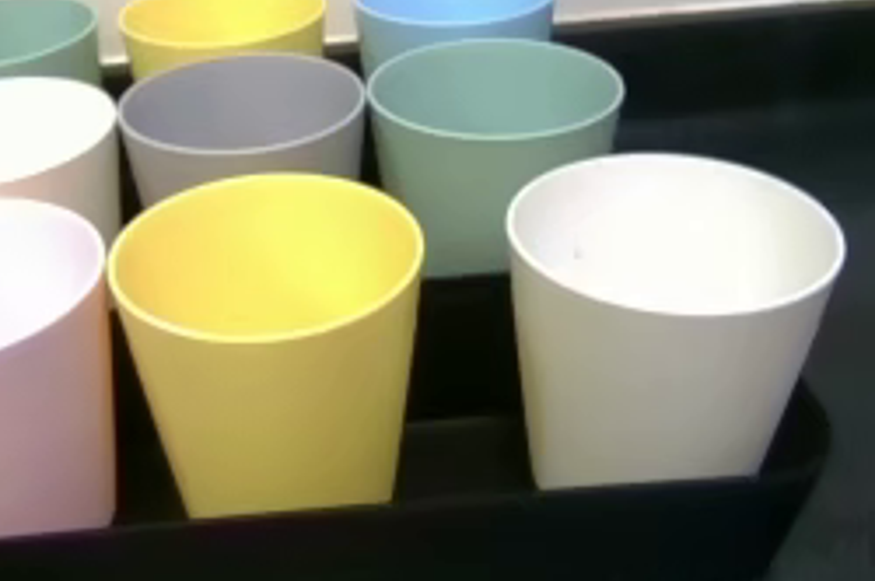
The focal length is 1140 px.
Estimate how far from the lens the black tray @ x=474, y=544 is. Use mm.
Approx. 289 mm
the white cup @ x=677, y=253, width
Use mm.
Approx. 74 mm
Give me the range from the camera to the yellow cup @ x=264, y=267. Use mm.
Approx. 328 mm
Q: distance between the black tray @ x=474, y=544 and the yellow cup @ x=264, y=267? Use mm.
Approx. 98 mm
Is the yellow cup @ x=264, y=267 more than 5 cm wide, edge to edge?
Yes
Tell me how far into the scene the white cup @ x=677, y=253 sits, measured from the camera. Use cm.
Approx. 33.1 cm
